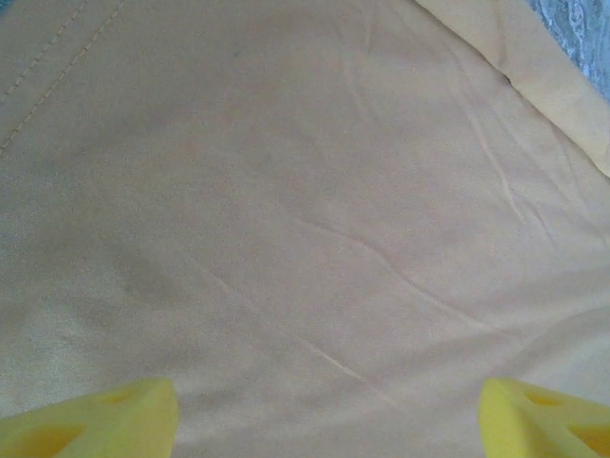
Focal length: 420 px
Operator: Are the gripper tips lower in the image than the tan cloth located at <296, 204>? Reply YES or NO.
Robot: YES
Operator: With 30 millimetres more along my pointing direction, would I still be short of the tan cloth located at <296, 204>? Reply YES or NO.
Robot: YES
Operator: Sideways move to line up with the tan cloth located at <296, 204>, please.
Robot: Left by 1 centimetre
